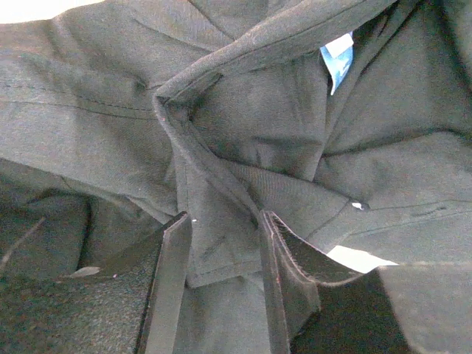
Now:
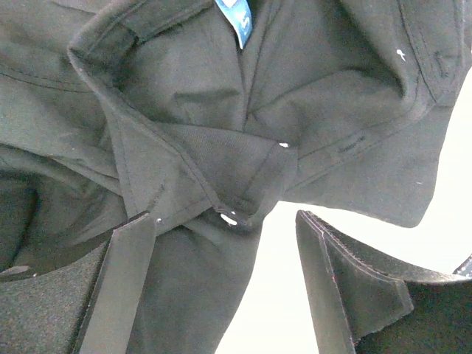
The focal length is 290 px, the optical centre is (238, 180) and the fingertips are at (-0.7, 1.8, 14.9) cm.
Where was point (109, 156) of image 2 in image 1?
[172, 195]
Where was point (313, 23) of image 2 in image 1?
[416, 73]
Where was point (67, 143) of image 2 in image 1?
[134, 182]
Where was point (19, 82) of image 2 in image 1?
[94, 114]
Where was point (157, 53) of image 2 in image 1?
[239, 91]
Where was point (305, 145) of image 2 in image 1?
[375, 201]
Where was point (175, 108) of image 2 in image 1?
[247, 148]
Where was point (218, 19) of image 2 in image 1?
[314, 65]
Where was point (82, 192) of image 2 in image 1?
[137, 217]
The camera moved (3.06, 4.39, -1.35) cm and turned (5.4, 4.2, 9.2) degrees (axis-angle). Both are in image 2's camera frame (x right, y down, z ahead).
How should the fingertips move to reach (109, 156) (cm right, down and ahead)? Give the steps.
Same point in image 1: (172, 195)
Lens distortion: small
With the camera's turn undone = (172, 195) rotated by (-5.4, -4.2, -9.2) degrees = (154, 236)
Shift in y = 236 - 156 = 80 px
Pixels from centre = 236 - 180 = 56 px
Depth = (focal length * move down - pixels from centre * move ahead) / shift = (290 * 4.39 - 56 * (-1.35)) / 80 = (1273.1 - (-75.6)) / 80 = 1348.7 / 80 = 16.9 cm
Right of the camera = (x - centre x) * depth / focal length = (109 - 238) * 16.9 / 290 = -7.5 cm
Down from the camera = (y - centre y) * depth / focal length = (156 - 180) * 16.9 / 290 = -1.4 cm
Offset = (right, down, depth) - fingertips = (-7.5, -1.4, 16.9) - (-0.7, 1.8, 14.9) = (-6.8, -3.2, 2.0) cm
Between the fingers? no
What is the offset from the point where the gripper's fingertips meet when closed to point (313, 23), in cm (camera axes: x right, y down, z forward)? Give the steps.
Same point in image 1: (416, 73)
Lens distortion: small
With the camera's turn undone = (416, 73) rotated by (-5.4, -4.2, -9.2) degrees = (367, 83)
Shift in y = 83 - 23 = 60 px
Pixels from centre = 83 - 180 = -97 px
Depth = (focal length * move down - pixels from centre * move ahead) / shift = (290 * 4.39 - (-97) * (-1.35)) / 60 = (1273.1 - 130.95) / 60 = 1142.15 / 60 = 19.0 cm
Right of the camera = (x - centre x) * depth / focal length = (313 - 238) * 19.0 / 290 = 4.9 cm
Down from the camera = (y - centre y) * depth / focal length = (23 - 180) * 19.0 / 290 = -10.3 cm
Offset = (right, down, depth) - fingertips = (4.9, -10.3, 19.0) - (-0.7, 1.8, 14.9) = (5.6, -12.1, 4.1) cm
Between the fingers? no
